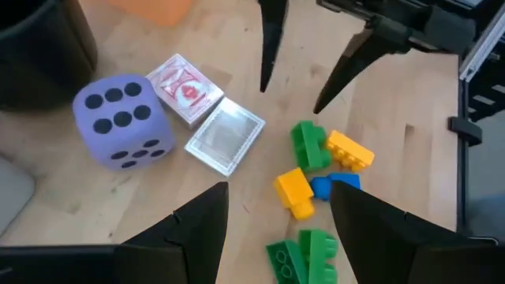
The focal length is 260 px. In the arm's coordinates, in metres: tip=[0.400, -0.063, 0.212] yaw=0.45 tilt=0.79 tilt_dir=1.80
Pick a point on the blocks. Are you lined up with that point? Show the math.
Blocks: at (309, 144)
Spot straight below the gripper: (225, 232)
Error right in the picture ≈ 0.098 m
Error up in the picture ≈ 0.105 m
Picture right, in the arm's axes = (cos(yaw), sin(yaw)) = (cos(0.45), sin(0.45)) = (0.900, 0.435)
Picture up, in the arm's axes = (-sin(yaw), cos(yaw)) = (-0.435, 0.900)
Move = error right * picture right + error up * picture up = 0.098 * (0.900, 0.435) + 0.105 * (-0.435, 0.900) = (0.043, 0.137) m
Target = tip + move = (0.400, -0.063) + (0.043, 0.137) = (0.443, 0.074) m
Distance to move = sqrt(0.043^2 + 0.137^2) = 0.144 m
Lined up (within 0.02 m)? 0.144 >= 0.02, so no
